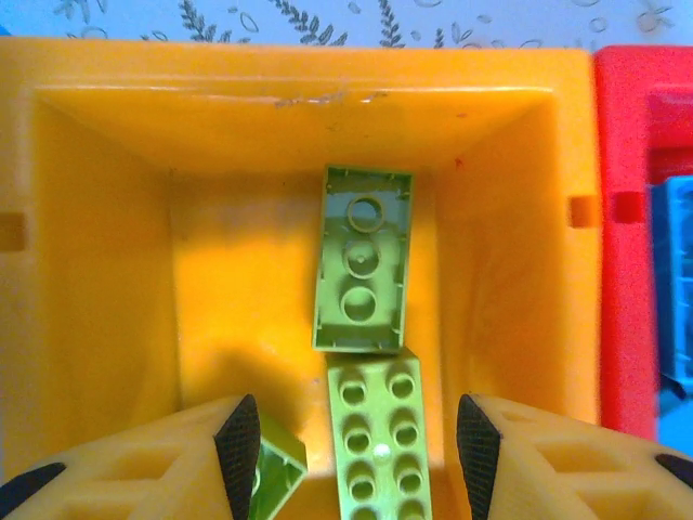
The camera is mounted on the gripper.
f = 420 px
I want to know how far the spot at x=10, y=212 is from the camera. Report lengths in mm.
Answer: 74 mm
Next: the studded lime brick at pixel x=378, y=454 or the orange-yellow bin at pixel x=96, y=271, which is closer to the camera?
Answer: the orange-yellow bin
Distance to the spot at x=332, y=399 exceeds distance to the spot at x=406, y=134 by how much? Report lengths in mm.
Answer: 28 mm
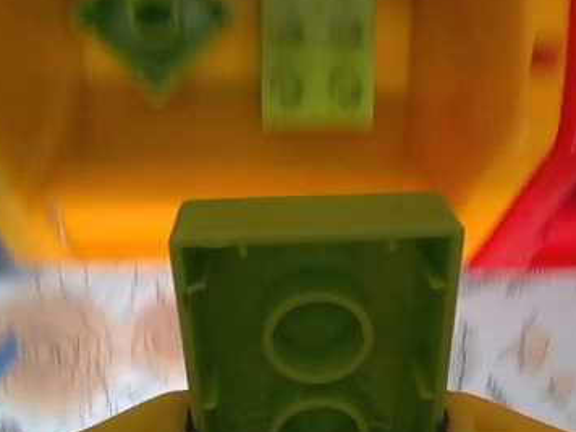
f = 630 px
I want to know how far the orange-yellow container at pixel x=478, y=50 is from the camera. Report lengths in mm.
Answer: 142 mm
Next: the spot at x=222, y=104 or the lime green lego at pixel x=317, y=350, which is closer to the camera?
Answer: the lime green lego at pixel x=317, y=350
Distance to the spot at x=301, y=42 exceeds distance to the spot at x=419, y=199 by how much? Report lengths in mm.
Answer: 94 mm
